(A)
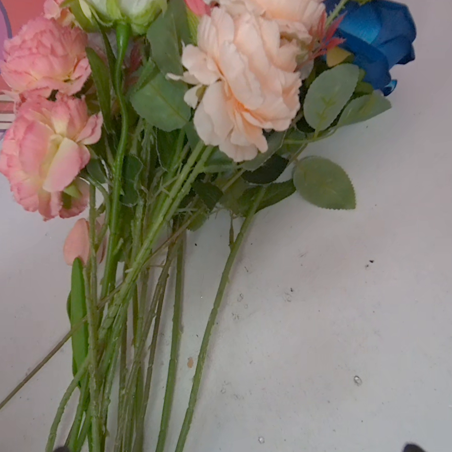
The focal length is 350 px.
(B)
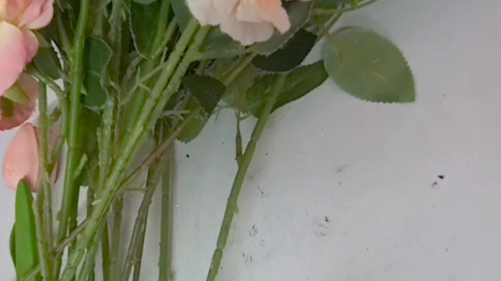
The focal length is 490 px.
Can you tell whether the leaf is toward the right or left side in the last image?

Right

